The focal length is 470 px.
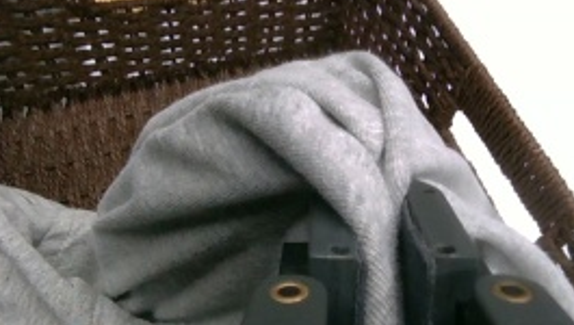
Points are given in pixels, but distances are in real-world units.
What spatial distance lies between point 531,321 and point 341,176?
1.69 inches

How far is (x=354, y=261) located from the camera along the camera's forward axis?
0.255 feet

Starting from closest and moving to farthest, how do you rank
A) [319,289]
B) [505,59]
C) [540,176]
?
[319,289] → [540,176] → [505,59]

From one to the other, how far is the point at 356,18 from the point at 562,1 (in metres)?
0.262

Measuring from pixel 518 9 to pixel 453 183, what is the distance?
0.400m

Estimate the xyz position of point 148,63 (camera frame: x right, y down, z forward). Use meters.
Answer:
(-0.094, -0.067, 0.334)

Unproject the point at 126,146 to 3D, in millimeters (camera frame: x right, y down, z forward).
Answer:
(-103, -10, 314)

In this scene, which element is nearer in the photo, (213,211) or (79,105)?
(213,211)

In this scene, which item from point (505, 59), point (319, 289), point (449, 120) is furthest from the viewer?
point (505, 59)

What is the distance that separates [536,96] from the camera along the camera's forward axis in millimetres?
381

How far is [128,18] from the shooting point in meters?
0.303

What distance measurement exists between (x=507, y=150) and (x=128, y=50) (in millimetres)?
244

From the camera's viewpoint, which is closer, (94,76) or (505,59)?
(94,76)

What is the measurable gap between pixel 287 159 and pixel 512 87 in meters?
0.349

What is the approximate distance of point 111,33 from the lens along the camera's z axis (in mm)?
309

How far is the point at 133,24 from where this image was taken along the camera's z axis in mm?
308

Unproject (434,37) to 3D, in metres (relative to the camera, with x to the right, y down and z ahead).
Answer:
(0.078, -0.066, 0.247)

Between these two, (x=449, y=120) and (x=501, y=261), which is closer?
(x=501, y=261)

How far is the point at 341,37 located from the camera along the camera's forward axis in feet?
1.178

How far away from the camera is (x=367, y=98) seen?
0.114 metres

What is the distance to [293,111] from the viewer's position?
0.097 m

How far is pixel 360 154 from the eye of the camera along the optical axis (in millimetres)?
96

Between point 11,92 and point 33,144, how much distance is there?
37 mm
